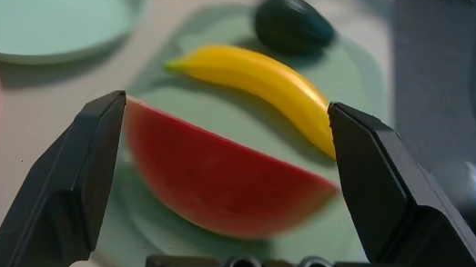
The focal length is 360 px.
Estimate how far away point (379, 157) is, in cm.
9.2
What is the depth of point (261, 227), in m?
0.193
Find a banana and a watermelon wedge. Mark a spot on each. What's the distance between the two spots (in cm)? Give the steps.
Banana: at (245, 70), depth ≈ 30.4 cm
Watermelon wedge: at (225, 186), depth ≈ 19.0 cm
Gap in the image plane ≈ 7.3 cm
Depth gap = 30.4 - 19.0 = 11.4 cm
Distance = √(gap in the image plane² + depth gap²) = √(7.3² + 11.4²) = 13.5 cm
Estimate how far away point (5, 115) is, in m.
0.275
